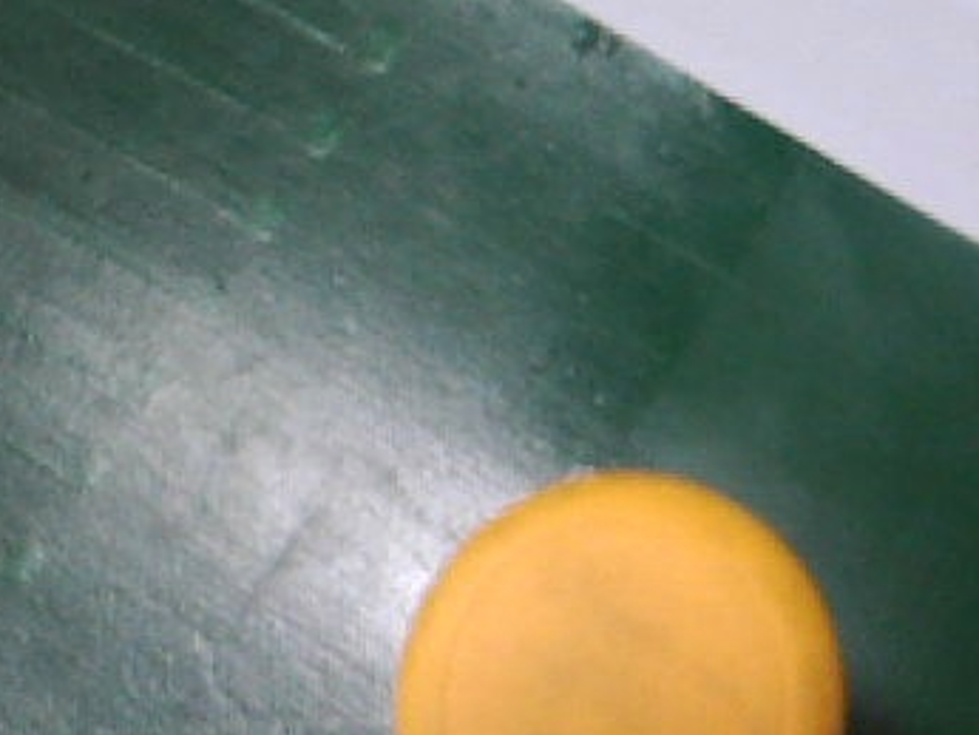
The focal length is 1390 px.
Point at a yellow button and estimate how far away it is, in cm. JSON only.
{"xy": [622, 682], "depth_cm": 11.4}
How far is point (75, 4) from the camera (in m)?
0.210
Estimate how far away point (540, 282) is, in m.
0.200
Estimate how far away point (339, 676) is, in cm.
19.0
